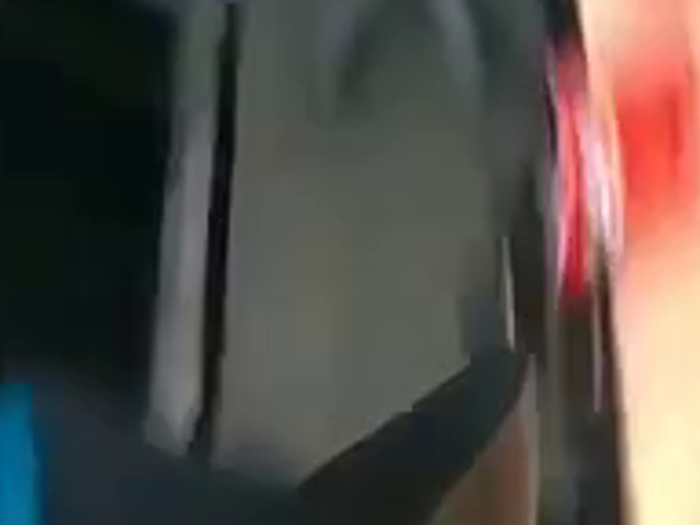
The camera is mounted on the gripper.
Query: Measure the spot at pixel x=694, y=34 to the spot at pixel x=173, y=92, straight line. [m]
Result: 2.182 m
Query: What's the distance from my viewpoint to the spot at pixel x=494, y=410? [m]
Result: 0.091 m
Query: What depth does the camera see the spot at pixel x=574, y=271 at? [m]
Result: 0.446 m
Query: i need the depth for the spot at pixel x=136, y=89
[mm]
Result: 2526 mm
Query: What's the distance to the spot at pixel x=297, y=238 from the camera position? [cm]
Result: 216.0 cm
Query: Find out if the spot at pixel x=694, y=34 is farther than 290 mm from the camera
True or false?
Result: true
